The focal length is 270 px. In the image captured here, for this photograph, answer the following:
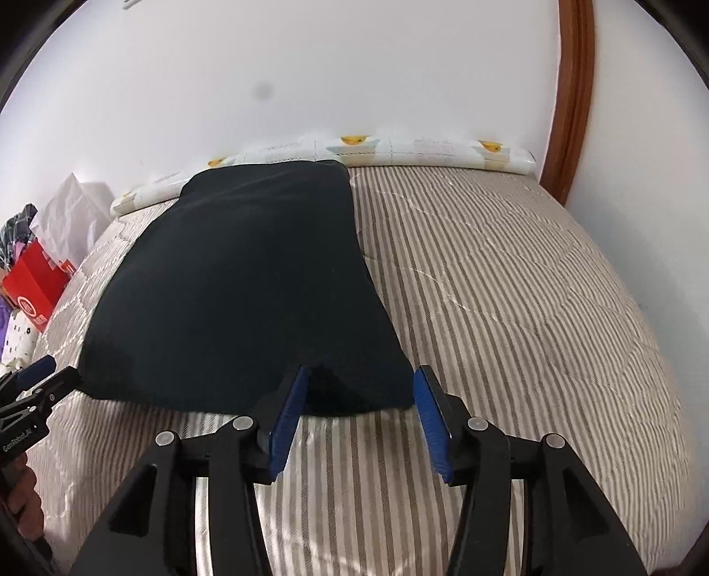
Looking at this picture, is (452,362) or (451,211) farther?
(451,211)

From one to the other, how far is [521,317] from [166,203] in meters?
0.589

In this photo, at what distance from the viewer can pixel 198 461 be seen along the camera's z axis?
0.061m

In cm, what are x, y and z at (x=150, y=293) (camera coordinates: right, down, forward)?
(-15.3, -0.6, 16.1)

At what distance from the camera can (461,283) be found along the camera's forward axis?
0.245 metres

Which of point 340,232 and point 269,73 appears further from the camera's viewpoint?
point 269,73

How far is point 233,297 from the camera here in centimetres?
15.9

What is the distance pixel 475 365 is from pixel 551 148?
0.529m

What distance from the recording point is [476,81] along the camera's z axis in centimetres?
33.1

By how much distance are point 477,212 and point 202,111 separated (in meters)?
0.493

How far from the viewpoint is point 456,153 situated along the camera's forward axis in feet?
1.312

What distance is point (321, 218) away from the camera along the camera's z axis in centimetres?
21.0

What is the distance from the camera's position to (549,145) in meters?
0.402

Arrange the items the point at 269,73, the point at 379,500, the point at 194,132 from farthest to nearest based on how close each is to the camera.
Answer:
the point at 194,132 → the point at 269,73 → the point at 379,500

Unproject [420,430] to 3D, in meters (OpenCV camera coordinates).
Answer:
(0.041, 0.084, 0.164)

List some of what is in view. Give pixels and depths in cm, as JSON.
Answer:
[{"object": "dark garment", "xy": [248, 288], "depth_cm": 16.4}, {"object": "striped mattress", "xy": [510, 310], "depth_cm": 22.2}]

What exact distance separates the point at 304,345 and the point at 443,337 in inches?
4.49

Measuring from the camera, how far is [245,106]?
14.01 inches
